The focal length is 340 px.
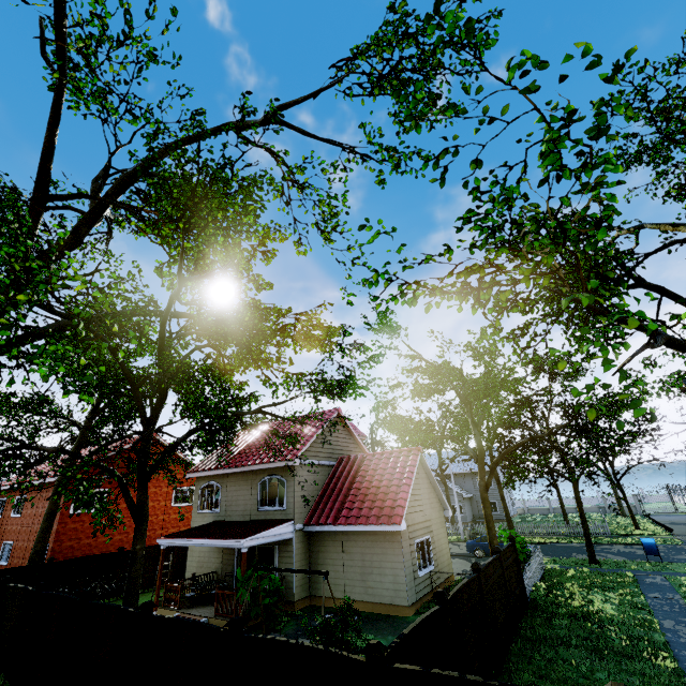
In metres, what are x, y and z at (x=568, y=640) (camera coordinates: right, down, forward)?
(7.09, 9.34, 10.77)

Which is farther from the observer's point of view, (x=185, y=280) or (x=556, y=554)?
(x=556, y=554)

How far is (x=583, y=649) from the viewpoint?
32.3ft

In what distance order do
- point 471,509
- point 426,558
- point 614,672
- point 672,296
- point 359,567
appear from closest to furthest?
point 672,296, point 614,672, point 359,567, point 426,558, point 471,509

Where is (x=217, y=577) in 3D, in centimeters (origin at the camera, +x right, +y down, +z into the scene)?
(-663, 1233, 1806)

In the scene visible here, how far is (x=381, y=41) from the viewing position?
1277 centimetres

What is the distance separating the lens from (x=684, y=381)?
14.9ft

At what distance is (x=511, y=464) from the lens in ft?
64.5

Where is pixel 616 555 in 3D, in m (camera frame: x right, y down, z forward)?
(18.15, 14.10, 22.73)

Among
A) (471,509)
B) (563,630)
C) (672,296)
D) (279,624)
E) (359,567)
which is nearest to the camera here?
(672,296)

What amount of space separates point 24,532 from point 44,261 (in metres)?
22.1

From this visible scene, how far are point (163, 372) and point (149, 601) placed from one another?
20.9 ft

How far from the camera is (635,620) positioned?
471 inches

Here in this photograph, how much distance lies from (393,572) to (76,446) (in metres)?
19.8

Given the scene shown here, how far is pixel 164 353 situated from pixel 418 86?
9477 millimetres

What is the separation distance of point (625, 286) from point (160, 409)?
13.6m

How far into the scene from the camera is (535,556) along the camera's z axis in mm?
18203

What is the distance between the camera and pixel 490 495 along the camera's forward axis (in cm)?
4441

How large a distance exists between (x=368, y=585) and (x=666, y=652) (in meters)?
9.69

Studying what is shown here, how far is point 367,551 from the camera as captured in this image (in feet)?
50.0

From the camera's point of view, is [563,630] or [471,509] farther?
[471,509]

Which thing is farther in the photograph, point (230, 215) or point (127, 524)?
point (127, 524)

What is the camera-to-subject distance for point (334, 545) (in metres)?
16.2
